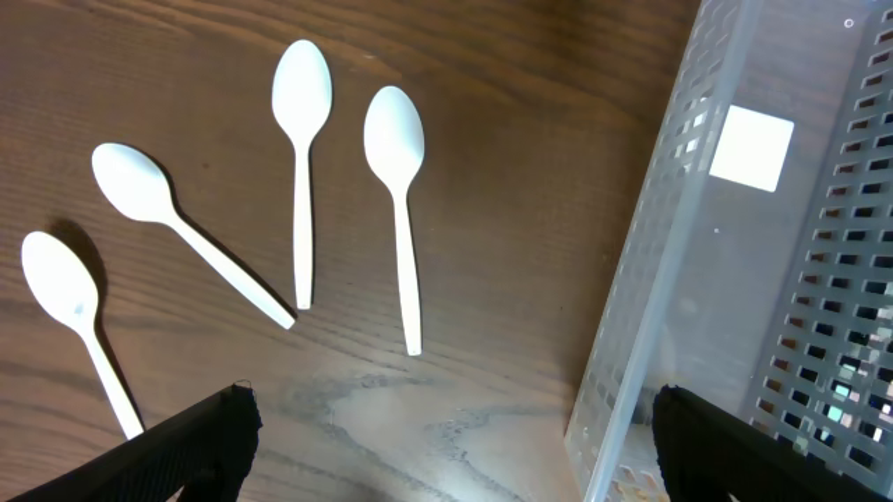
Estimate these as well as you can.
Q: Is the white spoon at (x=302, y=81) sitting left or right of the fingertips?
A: My answer: left.
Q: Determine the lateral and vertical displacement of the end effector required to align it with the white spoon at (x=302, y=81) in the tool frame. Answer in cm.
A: Shift 9.2 centimetres to the left and 4.4 centimetres up.
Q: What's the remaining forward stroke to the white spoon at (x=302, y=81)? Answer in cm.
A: 22.7 centimetres more.
